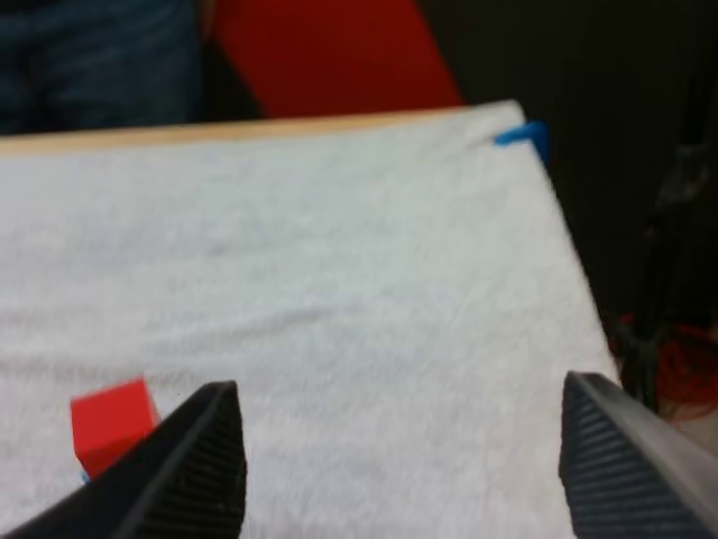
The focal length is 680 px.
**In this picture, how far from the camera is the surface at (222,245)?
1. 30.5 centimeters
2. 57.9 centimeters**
2.

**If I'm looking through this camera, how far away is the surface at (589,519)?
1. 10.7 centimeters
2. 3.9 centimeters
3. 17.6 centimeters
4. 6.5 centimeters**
1.

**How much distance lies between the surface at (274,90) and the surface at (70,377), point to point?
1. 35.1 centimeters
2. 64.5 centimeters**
2.

